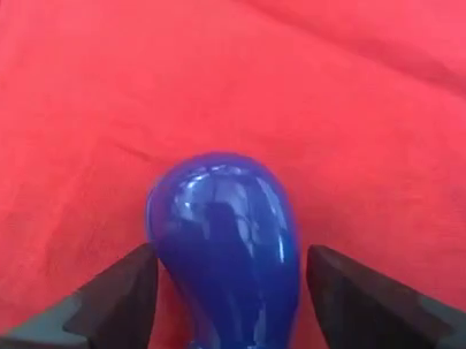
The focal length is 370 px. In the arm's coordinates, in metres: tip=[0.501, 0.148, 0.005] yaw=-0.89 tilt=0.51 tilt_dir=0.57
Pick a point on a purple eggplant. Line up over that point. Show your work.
Purple eggplant: at (226, 253)
Going straight down, the gripper lands at: (227, 268)
Gap right in the image ≈ -0.002 m
Gap up in the image ≈ 0.003 m
Image right, in the arm's axes = (cos(yaw), sin(yaw)) = (cos(-0.89), sin(-0.89)) = (0.629, -0.777)
Image up, in the arm's axes = (-sin(yaw), cos(yaw)) = (0.777, 0.629)
Move = gap right × image right + gap up × image up = -0.002 × (0.629, -0.777) + 0.003 × (0.777, 0.629) = (0.001, 0.003) m
Goal = tip + move = (0.501, 0.148) + (0.001, 0.003) = (0.502, 0.151) m
Distance to move = √(0.001² + 0.003²) = 0.003 m
Lined up before the move (within 0.02 m)? 0.003 < 0.02, so yes
